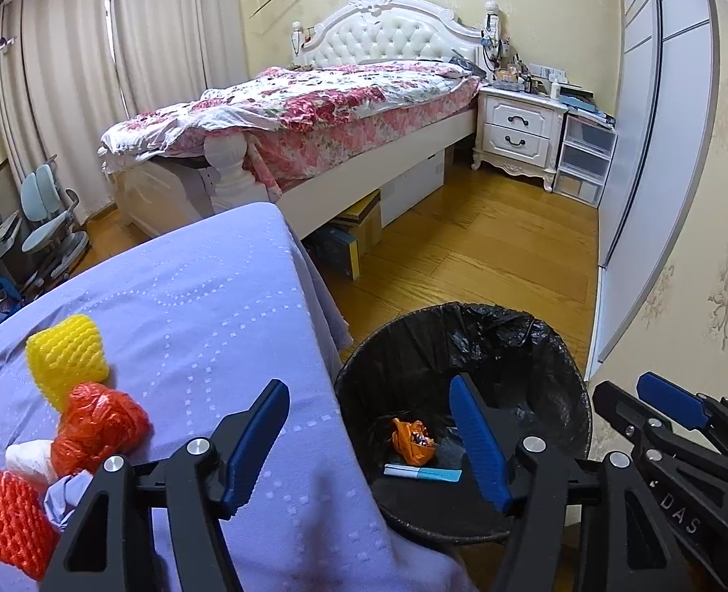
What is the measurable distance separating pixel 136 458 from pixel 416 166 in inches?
56.17

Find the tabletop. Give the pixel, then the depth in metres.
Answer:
(221, 292), 0.222 metres

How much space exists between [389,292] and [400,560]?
971mm

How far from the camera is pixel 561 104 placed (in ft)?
4.188

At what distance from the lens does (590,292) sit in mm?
992

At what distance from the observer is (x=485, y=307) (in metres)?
0.356

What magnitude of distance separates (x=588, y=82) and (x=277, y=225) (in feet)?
7.281

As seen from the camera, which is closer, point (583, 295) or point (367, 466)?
point (367, 466)

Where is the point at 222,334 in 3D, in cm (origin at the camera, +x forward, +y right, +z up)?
(19.1, -9.3, -2.5)

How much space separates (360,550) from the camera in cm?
9.8

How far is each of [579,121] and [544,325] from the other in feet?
5.570

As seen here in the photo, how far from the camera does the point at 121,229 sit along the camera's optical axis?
175.8 centimetres

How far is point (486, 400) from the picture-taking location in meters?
0.355

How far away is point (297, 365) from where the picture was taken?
0.171m

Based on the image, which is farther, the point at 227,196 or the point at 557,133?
the point at 557,133

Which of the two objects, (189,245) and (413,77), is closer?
(189,245)

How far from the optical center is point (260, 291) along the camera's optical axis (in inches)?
8.58

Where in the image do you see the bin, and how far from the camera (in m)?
[563, 370], 0.294 m

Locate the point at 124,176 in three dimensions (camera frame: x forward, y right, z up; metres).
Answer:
(1.279, -1.327, 0.675)
